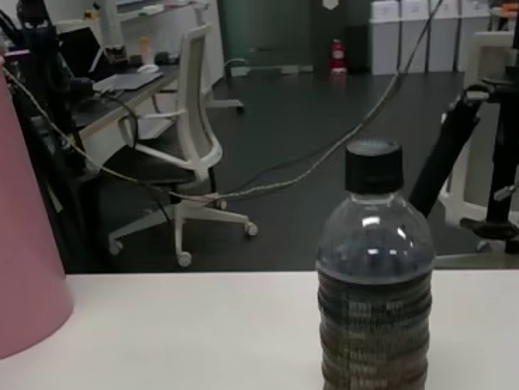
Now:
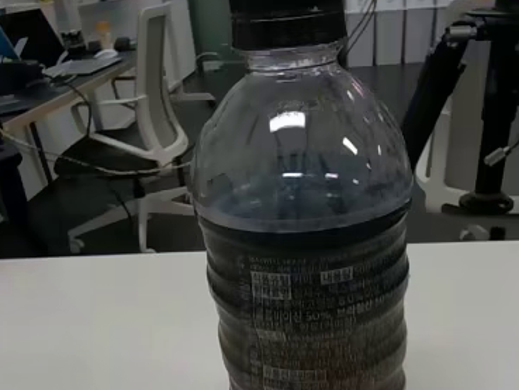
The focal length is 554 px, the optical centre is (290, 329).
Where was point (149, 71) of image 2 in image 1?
[190, 87]
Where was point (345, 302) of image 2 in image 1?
[398, 318]
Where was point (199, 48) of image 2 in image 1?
[227, 55]
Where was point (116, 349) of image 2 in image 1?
[228, 343]
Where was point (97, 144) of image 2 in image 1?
[140, 154]
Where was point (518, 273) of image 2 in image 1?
[509, 295]
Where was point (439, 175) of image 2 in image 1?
[458, 192]
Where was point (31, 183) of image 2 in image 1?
hidden
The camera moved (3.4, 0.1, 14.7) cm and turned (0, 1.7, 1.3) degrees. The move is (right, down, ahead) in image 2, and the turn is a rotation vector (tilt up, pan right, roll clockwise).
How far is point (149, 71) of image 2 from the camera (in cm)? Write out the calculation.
Same point in image 1: (190, 87)
Lens distortion: small
With the camera's turn undone = (190, 87) rotated by (0, -1.7, -1.3) degrees = (167, 88)
Parallax in x = 167 - 149 = 18 px
Pixels from centre = 167 - 290 = -123 px
Depth = (focal length * move right - pixels from centre * move ahead) / parallax = (554 * 3.4 - (-123) * 14.7) / 18 = (1883.6 - (-1808.1)) / 18 = 3691.7 / 18 = 205.1 cm
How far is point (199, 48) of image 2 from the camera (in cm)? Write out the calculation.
Same point in image 1: (227, 55)
Lens distortion: small
With the camera's turn undone = (227, 55) rotated by (0, -1.7, -1.3) degrees = (204, 56)
Parallax in y = 56 - 48 = 8 px, too small to triangulate
Depth: about 609.0 cm
